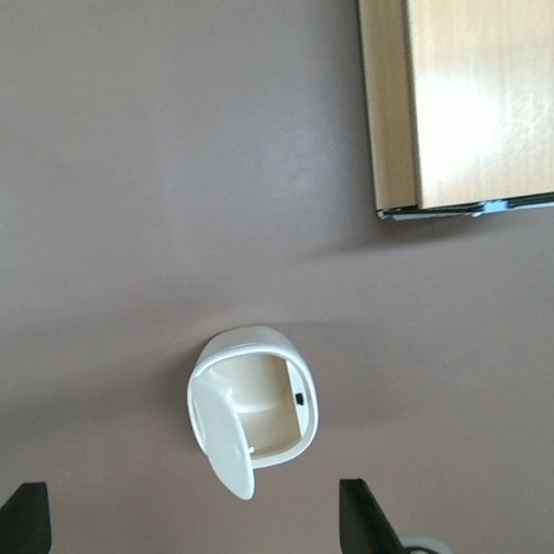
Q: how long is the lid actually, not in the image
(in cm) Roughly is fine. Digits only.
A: 11
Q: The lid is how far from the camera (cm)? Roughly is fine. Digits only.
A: 52
